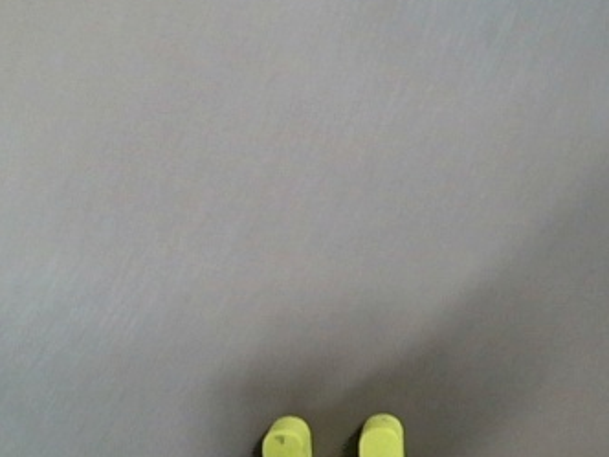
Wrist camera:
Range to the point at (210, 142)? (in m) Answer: 0.156 metres
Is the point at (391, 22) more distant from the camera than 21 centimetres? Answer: nope
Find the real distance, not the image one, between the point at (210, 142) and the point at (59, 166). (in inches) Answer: 1.3 inches
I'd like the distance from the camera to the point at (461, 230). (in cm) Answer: 15.2 centimetres
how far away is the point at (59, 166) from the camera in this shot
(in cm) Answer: 16.0 centimetres
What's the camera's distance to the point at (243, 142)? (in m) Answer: 0.155 metres
